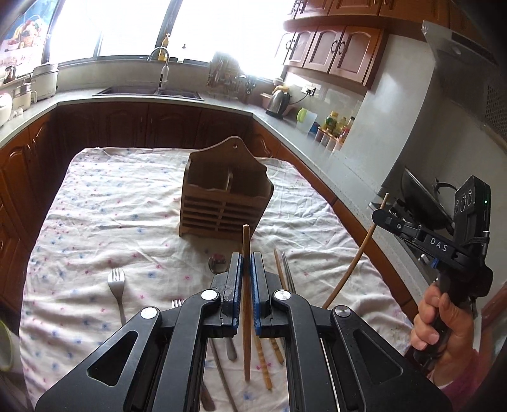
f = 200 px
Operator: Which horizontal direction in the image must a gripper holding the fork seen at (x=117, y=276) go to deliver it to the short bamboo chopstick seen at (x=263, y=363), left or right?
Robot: Right
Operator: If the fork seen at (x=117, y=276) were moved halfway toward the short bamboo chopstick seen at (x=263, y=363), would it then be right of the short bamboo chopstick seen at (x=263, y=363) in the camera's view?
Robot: No
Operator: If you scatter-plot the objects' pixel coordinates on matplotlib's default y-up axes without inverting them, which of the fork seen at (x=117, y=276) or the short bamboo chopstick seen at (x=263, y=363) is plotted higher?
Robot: The short bamboo chopstick
